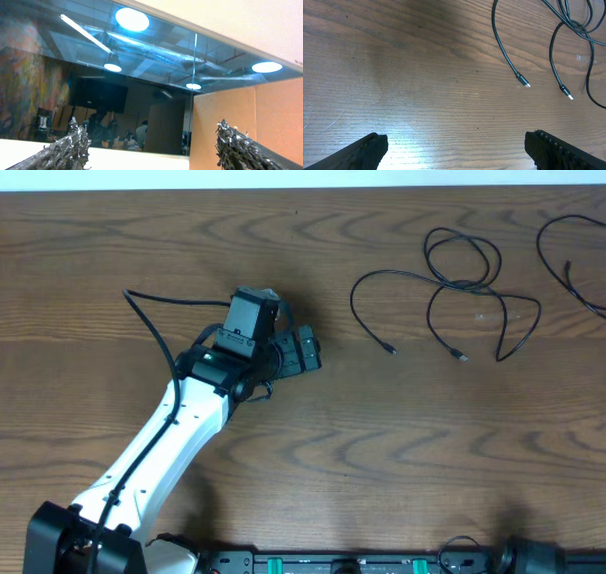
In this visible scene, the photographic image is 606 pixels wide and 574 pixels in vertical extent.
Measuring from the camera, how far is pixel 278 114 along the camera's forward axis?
59.6 cm

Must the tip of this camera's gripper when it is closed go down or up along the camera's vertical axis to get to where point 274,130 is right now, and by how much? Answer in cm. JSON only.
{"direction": "down", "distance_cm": 14.5}

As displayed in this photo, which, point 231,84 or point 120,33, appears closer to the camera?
point 120,33

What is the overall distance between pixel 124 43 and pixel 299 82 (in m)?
1.368

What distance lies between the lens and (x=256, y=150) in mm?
61

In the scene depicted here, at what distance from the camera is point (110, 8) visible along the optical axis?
1.395 metres

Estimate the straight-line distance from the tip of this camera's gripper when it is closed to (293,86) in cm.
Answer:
74.3

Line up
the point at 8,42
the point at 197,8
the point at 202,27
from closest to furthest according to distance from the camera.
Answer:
the point at 197,8 → the point at 202,27 → the point at 8,42

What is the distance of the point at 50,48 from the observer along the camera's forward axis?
1.459m

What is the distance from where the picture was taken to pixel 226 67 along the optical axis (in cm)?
185.8

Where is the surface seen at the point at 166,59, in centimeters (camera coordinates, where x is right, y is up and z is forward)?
(17.8, 27.6, 172.4)

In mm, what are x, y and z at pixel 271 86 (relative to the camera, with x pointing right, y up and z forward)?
(513, -10, 643)

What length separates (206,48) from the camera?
167.0 cm

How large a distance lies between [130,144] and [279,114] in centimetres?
117.7

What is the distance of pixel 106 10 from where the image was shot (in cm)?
138.5

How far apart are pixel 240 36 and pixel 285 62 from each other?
375mm

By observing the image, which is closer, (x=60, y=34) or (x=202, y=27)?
(x=202, y=27)

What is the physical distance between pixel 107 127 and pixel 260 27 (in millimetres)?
1354

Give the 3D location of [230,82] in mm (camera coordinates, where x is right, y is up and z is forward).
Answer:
(1041, 31, 1972)

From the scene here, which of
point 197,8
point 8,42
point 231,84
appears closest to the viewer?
point 197,8

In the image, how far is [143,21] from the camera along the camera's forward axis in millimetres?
1252

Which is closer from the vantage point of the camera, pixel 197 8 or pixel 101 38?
pixel 197 8

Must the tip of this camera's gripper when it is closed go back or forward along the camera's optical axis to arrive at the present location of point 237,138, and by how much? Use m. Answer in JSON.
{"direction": "back", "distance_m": 0.023}

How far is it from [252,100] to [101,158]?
30.27 inches

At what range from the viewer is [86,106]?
1.429 meters

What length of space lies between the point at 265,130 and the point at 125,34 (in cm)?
135.7

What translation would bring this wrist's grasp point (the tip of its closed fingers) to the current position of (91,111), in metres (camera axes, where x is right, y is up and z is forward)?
(-0.545, -0.221, 1.335)
